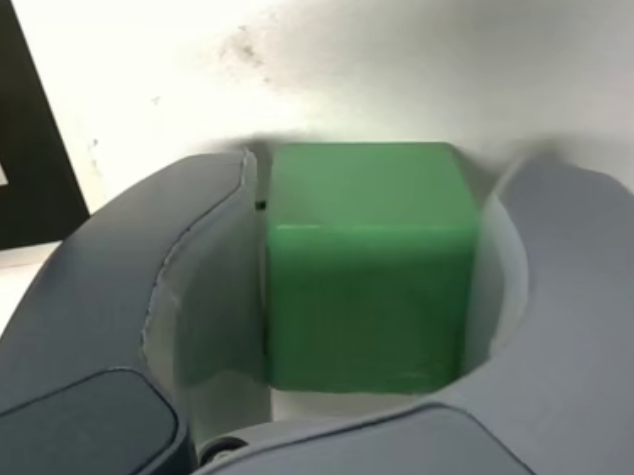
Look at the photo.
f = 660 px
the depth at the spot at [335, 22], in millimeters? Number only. 140
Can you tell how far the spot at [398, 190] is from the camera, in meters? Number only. 0.128
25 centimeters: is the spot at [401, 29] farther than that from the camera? No
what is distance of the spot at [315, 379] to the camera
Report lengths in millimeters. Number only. 126
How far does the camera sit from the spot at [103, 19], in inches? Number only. 5.5
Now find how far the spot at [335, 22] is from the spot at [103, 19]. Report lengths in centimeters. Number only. 5.0
